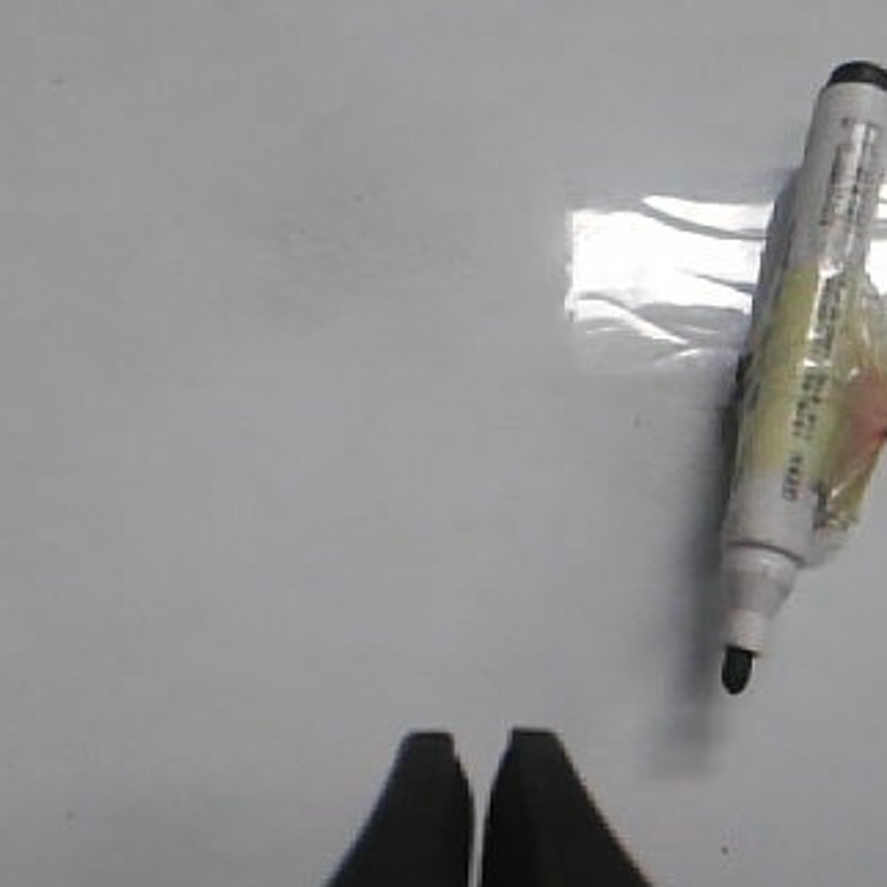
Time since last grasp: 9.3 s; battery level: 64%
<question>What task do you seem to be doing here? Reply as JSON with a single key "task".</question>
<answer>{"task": "reaching for the marker"}</answer>
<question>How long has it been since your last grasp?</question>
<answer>It has been 9.3 seconds since my last grasp.</answer>
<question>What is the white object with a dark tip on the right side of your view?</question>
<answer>a marker without its cap</answer>
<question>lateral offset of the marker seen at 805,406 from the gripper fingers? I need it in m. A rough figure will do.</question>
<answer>0.06 m right</answer>
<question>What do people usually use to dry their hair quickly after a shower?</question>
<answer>a hair dryer</answer>
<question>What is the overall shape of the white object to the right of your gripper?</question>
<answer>a long, thin cylinder</answer>
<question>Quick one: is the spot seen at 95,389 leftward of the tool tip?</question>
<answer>Yes</answer>
